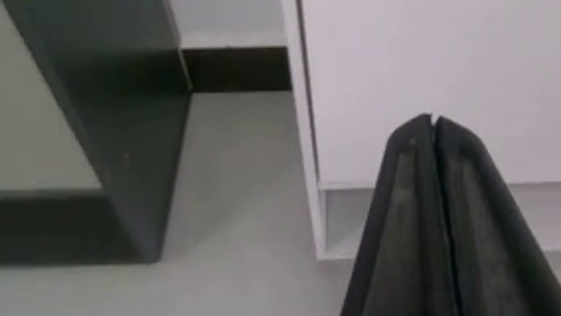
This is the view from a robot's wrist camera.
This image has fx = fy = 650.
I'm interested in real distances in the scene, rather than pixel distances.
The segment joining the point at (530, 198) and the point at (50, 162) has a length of four hundred eight millimetres.
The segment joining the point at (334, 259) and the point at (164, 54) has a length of two hundred sixty-three millimetres.
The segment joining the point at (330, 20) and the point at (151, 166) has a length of two hundred eighty-six millimetres.
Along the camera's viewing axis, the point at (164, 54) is six hundred sixty-three millimetres out.
